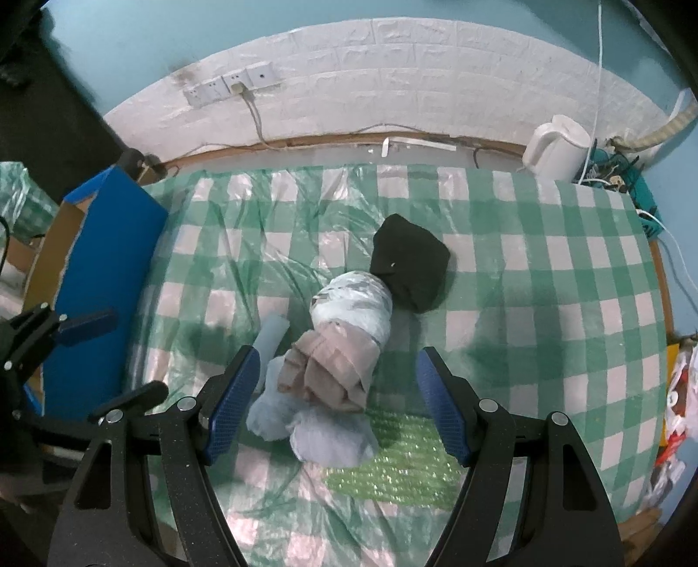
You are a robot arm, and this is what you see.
distance from camera to the spot at pixel (261, 469) (inches) = 7.1
the spot at pixel (415, 311) distance from lens (inches) = 8.3
farther from lens, the spot at pixel (557, 328) or the spot at pixel (326, 512) = spot at pixel (557, 328)
camera depth of the spot at pixel (275, 510) (inches) = 6.3
